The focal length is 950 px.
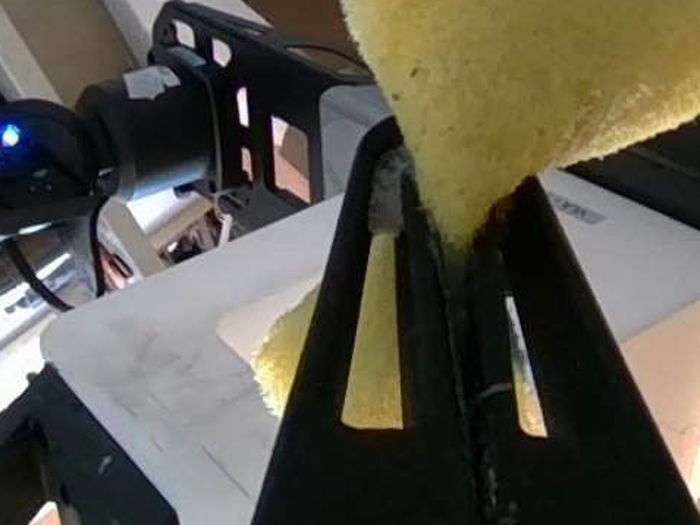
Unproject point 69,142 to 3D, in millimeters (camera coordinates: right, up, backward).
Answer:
(-183, 79, -612)

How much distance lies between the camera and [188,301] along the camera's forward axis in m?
0.373

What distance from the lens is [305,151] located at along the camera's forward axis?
2.008ft

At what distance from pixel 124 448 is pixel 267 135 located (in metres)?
0.366

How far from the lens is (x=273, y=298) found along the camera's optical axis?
0.371m

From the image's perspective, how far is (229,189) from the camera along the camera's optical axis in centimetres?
68.8

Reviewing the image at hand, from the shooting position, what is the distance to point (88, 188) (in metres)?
0.620

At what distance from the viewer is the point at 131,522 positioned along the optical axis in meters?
0.292

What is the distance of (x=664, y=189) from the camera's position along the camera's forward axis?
445 millimetres

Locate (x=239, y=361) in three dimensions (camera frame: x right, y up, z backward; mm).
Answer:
(-39, -35, -342)

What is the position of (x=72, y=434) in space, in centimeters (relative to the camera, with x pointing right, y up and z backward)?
(-9.3, -5.7, -32.2)

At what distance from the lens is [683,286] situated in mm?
383

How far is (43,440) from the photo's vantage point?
1.117ft
